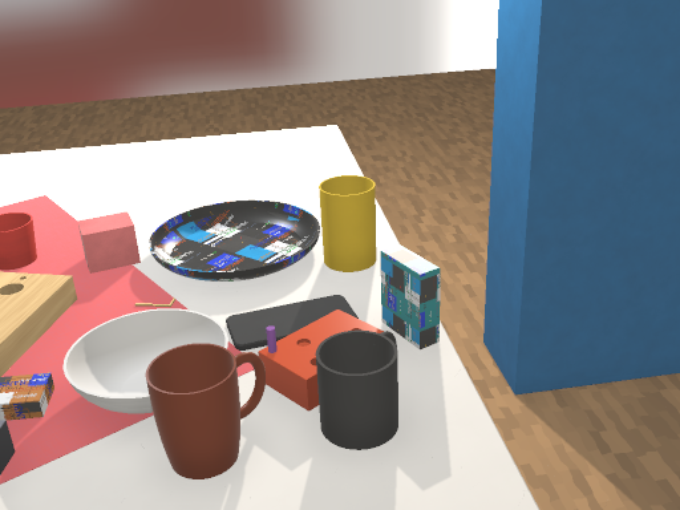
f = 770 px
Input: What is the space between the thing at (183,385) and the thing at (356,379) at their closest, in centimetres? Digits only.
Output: 4.9
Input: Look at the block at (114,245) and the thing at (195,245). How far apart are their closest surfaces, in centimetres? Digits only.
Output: 1.5
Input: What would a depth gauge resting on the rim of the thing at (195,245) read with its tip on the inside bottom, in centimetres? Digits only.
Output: 2.5
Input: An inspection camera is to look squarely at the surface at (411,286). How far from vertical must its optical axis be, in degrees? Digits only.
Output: 90
